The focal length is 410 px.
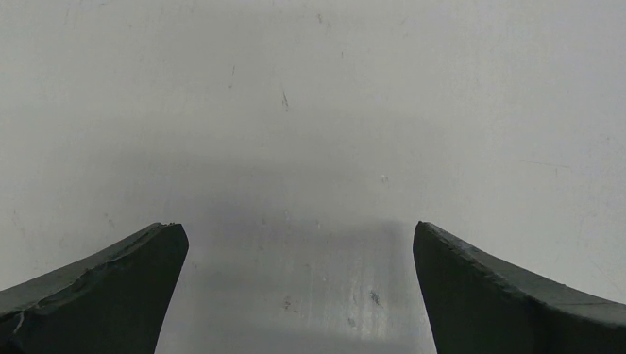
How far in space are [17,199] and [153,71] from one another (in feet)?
0.285

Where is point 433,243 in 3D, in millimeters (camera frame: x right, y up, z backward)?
(38, -21, -130)

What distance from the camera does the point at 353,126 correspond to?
19.3 cm

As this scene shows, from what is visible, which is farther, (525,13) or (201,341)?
(525,13)

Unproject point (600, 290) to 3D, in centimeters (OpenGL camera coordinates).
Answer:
(11.9, -4.7, -17.1)

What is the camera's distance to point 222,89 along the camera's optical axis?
0.652 feet

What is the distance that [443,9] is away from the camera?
8.42 inches

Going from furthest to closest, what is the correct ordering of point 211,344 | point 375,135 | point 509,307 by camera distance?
point 375,135, point 211,344, point 509,307

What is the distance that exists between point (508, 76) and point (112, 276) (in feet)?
0.632

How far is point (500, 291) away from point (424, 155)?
107 millimetres

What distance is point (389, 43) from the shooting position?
0.679 feet

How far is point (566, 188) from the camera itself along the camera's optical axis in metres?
0.185

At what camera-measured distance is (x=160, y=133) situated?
19.1 cm

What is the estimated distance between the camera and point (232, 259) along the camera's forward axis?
6.81 inches

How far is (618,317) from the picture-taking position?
0.215 feet

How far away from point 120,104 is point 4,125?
0.058 metres

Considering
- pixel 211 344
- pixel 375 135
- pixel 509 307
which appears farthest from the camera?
pixel 375 135

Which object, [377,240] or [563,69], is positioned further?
[563,69]

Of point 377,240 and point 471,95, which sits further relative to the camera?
point 471,95

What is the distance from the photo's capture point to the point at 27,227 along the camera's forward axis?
17.7cm

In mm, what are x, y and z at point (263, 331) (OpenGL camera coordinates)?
(-20, -63, -165)

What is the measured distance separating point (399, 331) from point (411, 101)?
0.104 m

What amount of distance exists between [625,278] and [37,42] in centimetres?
29.9
